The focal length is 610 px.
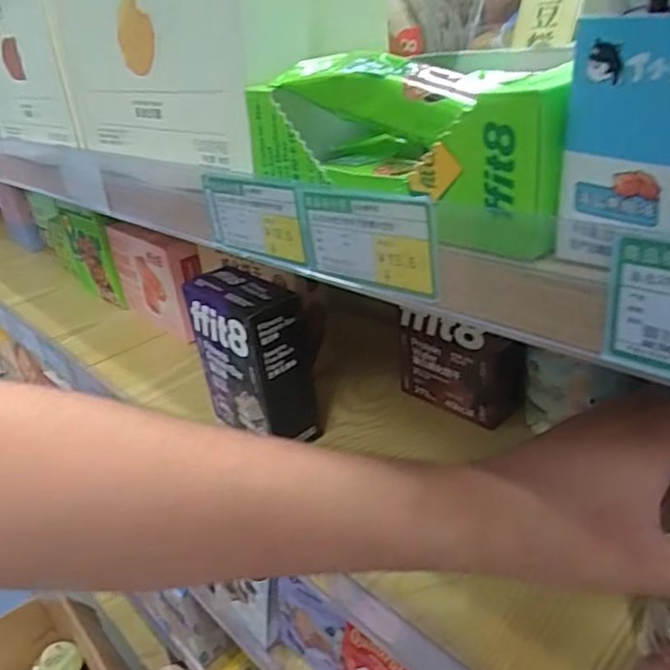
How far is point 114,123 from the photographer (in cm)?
39.4

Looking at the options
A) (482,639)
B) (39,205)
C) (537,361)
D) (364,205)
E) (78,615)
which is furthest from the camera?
(78,615)

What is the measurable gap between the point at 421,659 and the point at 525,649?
0.060 meters

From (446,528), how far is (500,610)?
15.3 centimetres

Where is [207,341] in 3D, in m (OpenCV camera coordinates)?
(-0.108, 0.006, 0.522)

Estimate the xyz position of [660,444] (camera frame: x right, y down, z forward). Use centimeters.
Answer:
(13.8, 4.7, 26.0)

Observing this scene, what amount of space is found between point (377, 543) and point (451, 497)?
38mm

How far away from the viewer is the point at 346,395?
2.015ft

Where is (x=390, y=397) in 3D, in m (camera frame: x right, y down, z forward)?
(0.054, 0.061, 0.595)

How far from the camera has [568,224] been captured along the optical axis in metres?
0.193

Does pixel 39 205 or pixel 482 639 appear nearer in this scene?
pixel 482 639

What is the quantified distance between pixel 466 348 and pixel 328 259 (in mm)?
266

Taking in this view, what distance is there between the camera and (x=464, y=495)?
0.866 ft

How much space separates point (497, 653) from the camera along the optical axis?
1.147 feet

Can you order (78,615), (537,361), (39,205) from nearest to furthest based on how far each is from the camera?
(537,361)
(39,205)
(78,615)

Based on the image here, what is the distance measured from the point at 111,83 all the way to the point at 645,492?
36.9 centimetres

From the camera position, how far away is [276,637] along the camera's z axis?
61.7cm

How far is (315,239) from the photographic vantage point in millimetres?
271

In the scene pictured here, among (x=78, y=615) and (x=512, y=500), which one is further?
(x=78, y=615)

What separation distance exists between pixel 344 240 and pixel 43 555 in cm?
17.8

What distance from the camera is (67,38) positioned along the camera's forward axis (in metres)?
0.416

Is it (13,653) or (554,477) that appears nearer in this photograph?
(554,477)

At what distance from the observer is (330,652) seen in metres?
0.558
